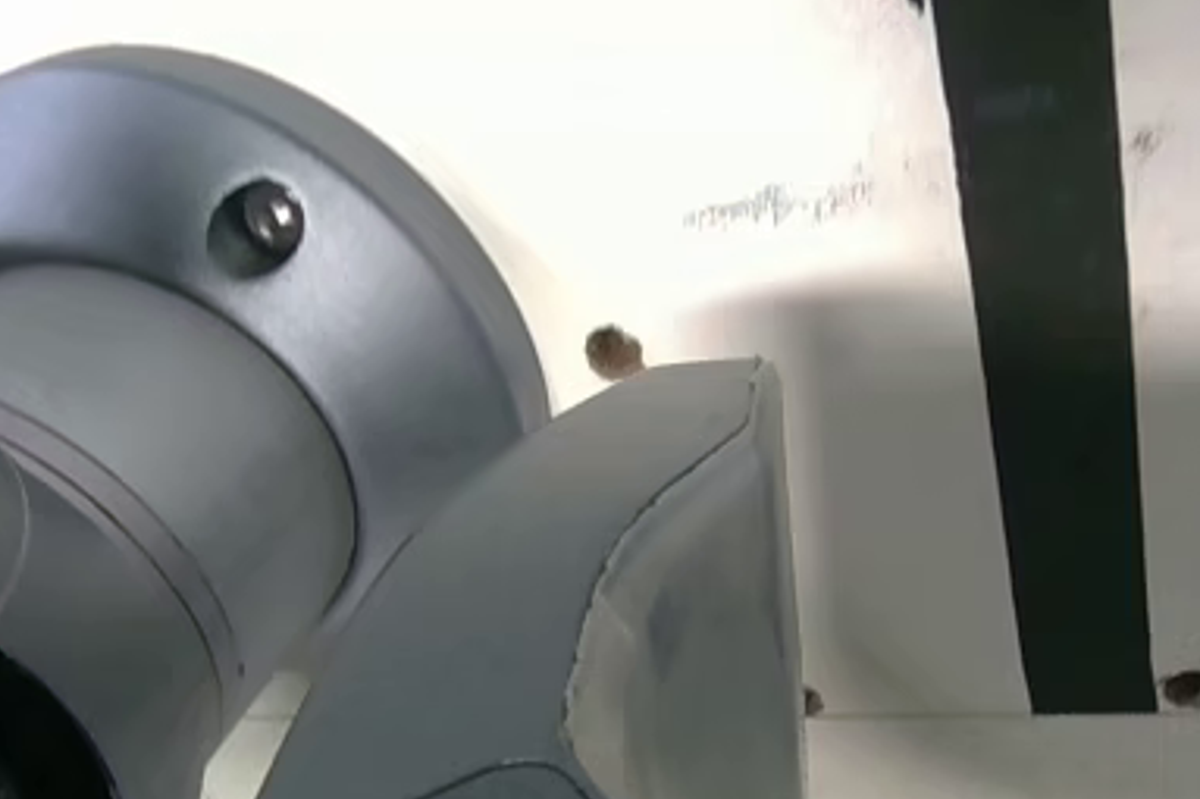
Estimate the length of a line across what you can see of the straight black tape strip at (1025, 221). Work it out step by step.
Real span ≈ 2.0 cm
Edges: (963, 228), (1122, 211)
Span in pixels = sqrt((1122 - 963)^2 + (228 - 211)^2) = 160 px
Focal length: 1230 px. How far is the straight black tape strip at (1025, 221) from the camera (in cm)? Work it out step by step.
Depth = focal length * real span / span in pixels = 1230 * 2.0 / 160 = 15.4 cm
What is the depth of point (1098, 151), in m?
0.15
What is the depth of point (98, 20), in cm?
16.5
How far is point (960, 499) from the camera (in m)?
0.18
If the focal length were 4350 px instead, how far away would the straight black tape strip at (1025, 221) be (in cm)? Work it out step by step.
Depth = focal length * real span / span in pixels = 4350 * 2.0 / 160 = 54.4 cm
